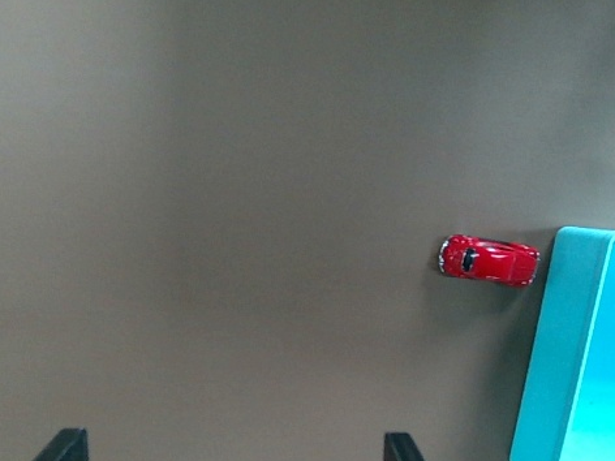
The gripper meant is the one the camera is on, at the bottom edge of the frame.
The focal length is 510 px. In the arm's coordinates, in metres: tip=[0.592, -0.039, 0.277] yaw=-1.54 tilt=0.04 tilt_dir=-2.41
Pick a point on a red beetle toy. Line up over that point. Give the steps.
Red beetle toy: pixel (467, 257)
Spot straight below the gripper: (250, 266)
Offset right in the image ≈ 0.210 m
Offset up in the image ≈ 0.012 m
Image right, in the arm's axes = (cos(yaw), sin(yaw)) = (cos(-1.54), sin(-1.54)) = (0.031, -1.000)
Image up, in the arm's axes = (-sin(yaw), cos(yaw)) = (1.000, 0.031)
Move = offset right * image right + offset up * image up = 0.210 * (0.031, -1.000) + 0.012 * (1.000, 0.031) = (0.019, -0.210) m
Target = tip + move = (0.592, -0.039) + (0.019, -0.210) = (0.611, -0.249) m
Distance to move = sqrt(0.019^2 + (-0.210)^2) = 0.211 m
Lined up already (within 0.02 m)? 0.211 >= 0.02, so no
